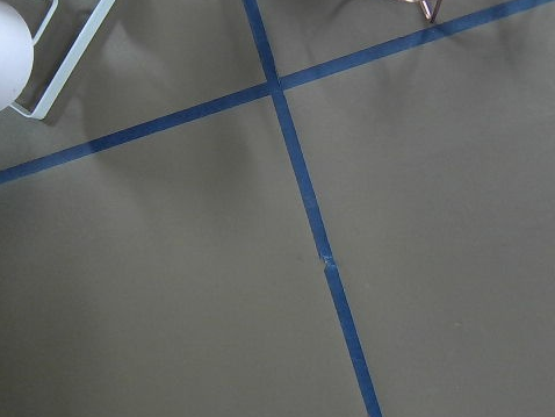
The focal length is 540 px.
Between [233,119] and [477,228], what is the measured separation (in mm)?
194

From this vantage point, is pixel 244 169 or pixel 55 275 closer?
pixel 244 169

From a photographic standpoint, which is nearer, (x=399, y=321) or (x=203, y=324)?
(x=399, y=321)

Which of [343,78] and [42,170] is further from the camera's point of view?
[42,170]

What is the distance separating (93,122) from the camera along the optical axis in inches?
16.67

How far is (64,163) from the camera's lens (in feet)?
1.408

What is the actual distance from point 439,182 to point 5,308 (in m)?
0.350

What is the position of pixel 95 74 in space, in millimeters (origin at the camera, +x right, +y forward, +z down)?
(-139, 421, -102)

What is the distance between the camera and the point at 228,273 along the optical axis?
409 millimetres

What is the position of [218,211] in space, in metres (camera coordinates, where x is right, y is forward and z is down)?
(-0.044, 0.408, 0.003)

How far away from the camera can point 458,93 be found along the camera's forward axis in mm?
372

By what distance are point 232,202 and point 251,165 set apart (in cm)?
3.1

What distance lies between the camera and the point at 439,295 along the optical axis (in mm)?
381

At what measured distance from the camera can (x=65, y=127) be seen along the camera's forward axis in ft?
1.403

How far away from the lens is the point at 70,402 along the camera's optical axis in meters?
0.436

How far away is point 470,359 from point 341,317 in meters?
0.096

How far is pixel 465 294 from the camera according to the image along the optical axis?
378 mm

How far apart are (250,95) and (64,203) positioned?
0.550 feet

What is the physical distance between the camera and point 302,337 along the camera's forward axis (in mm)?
401

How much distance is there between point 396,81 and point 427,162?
0.202 ft

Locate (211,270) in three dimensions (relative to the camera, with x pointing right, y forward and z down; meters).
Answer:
(-0.049, 0.411, 0.046)
